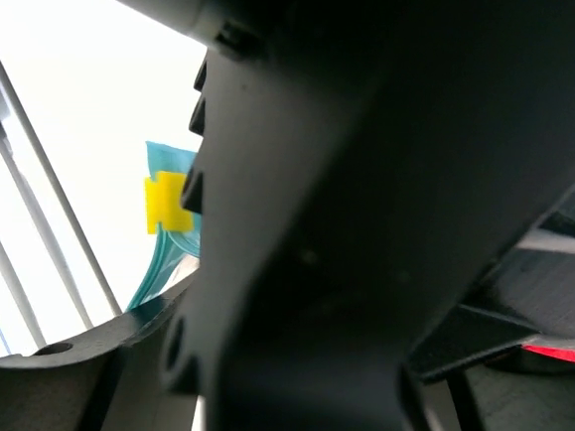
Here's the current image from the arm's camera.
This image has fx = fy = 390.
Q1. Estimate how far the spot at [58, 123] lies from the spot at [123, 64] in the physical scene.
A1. 2.1 in

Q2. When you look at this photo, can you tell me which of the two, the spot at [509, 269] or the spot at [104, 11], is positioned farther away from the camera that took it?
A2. The spot at [104, 11]

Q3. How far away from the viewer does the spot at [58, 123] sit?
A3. 9.4 in

